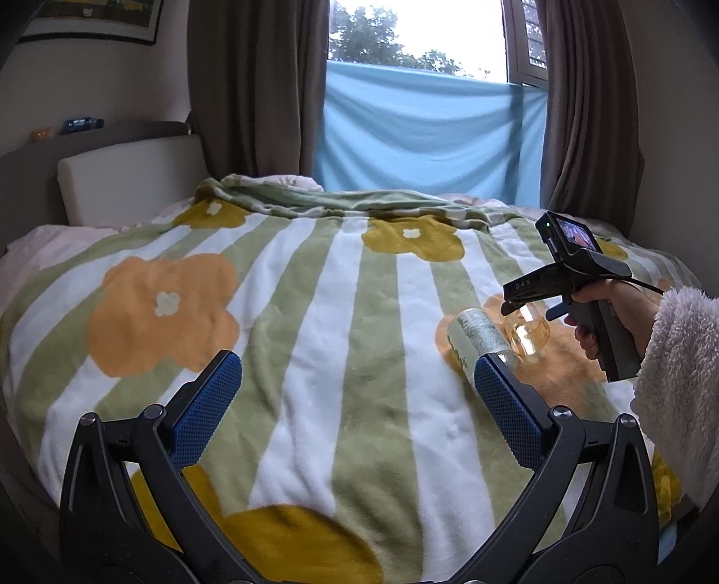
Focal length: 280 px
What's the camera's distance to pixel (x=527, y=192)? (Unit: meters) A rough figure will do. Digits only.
1.13
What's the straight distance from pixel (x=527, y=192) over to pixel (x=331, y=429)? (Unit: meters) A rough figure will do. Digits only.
1.35
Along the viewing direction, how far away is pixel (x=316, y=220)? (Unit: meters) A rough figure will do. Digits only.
0.70
